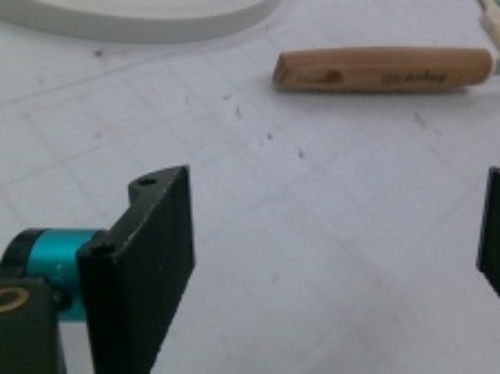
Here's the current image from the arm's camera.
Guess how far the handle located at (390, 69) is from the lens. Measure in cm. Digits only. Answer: 22.3
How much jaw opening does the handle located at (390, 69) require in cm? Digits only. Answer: 1.9
